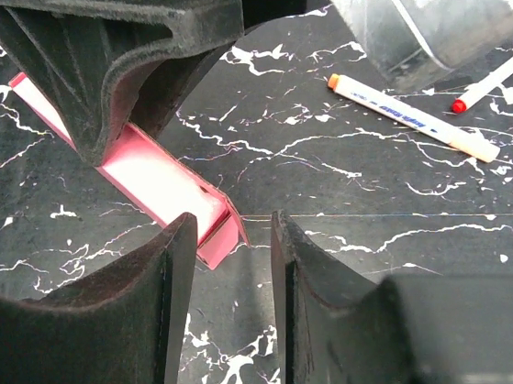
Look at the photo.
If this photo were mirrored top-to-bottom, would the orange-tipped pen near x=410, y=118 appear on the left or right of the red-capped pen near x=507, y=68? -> left
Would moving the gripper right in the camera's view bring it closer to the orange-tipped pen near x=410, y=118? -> yes
